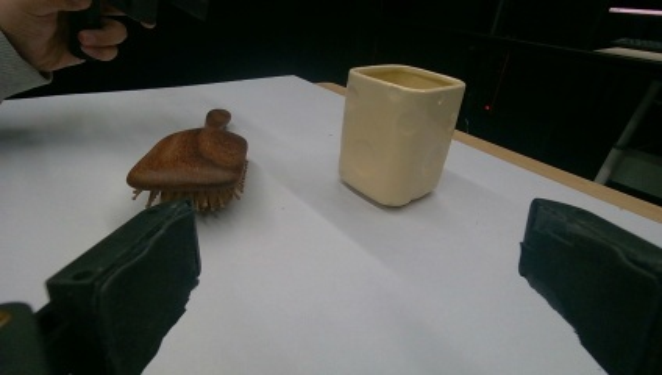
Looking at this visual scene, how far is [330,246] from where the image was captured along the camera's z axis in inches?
10.19

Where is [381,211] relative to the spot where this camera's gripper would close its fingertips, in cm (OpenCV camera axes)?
(3.7, 1.5, 19.3)

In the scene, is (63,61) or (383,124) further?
(63,61)

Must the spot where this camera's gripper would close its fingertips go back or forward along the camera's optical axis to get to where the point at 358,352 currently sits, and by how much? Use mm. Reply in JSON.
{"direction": "forward", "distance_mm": 71}

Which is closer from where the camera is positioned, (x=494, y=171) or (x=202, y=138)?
(x=202, y=138)

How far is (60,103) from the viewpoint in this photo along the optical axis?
456 millimetres

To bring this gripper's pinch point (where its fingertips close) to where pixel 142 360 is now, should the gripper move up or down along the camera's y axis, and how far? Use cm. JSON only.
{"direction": "down", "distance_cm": 2.8}

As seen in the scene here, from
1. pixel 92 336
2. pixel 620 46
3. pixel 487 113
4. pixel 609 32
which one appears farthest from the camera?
pixel 487 113

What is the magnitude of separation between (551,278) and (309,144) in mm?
361

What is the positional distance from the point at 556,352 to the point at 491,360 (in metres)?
0.041

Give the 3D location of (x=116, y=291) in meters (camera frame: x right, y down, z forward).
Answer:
(-0.037, 0.018, 0.059)

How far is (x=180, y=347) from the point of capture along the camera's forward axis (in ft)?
0.586

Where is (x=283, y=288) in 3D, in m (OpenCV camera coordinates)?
(-0.030, 0.065, 0.219)

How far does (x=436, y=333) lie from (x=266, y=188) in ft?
0.643

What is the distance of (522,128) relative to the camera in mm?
1640

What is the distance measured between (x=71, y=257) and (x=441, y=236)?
27.1cm

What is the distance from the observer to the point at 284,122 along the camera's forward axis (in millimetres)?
479

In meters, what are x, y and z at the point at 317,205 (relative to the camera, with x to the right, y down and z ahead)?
(-0.011, 0.016, 0.306)

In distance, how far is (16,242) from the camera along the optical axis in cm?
23.3

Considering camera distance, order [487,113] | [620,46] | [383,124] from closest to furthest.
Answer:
[383,124] → [620,46] → [487,113]

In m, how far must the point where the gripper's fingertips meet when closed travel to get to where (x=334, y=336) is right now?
0.111

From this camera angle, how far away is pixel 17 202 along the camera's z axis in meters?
0.272

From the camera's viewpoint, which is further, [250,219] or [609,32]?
[609,32]

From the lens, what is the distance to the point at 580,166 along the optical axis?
148.0 centimetres

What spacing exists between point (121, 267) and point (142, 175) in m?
0.198

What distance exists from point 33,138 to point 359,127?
0.356 m

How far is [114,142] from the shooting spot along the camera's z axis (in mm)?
377
